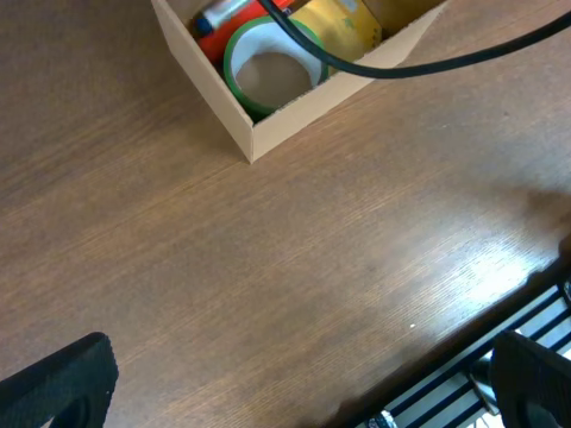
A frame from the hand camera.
- Guess how far the point at [357, 27] is from the lens.
- Roughly 375 millimeters from the viewpoint.
- Estimate the distance from the camera to the point at [73, 119].
- 361 millimeters or so.
- The point at [111, 123] to the point at [562, 213], how far?
- Roughly 462 millimeters in a straight line.
- Measure the point at [108, 186] to the point at [76, 132], straight line.
- Roughly 57 millimeters in a straight line.
- From where this photo was taken, how far away is the point at [108, 186]?
- It's roughly 357 millimeters from the lens.
